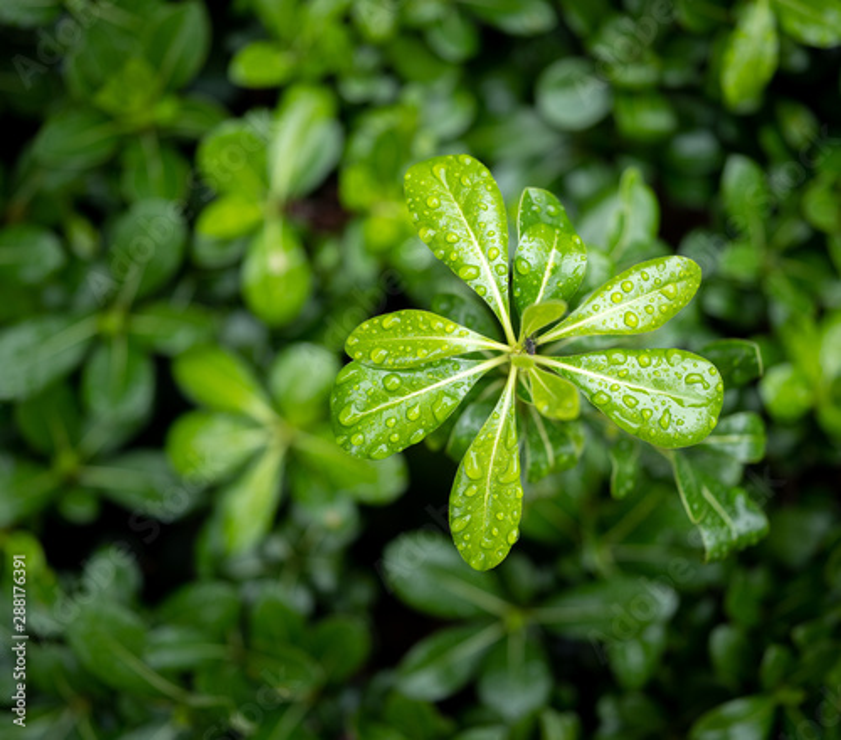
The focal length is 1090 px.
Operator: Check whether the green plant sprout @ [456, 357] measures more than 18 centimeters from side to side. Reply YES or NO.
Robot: NO
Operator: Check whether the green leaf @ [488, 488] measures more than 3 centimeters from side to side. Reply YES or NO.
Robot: NO
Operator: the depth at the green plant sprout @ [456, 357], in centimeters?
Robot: 25 centimeters
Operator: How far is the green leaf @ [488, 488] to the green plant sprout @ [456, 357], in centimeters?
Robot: 3 centimeters
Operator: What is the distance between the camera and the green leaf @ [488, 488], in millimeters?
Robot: 236 millimeters
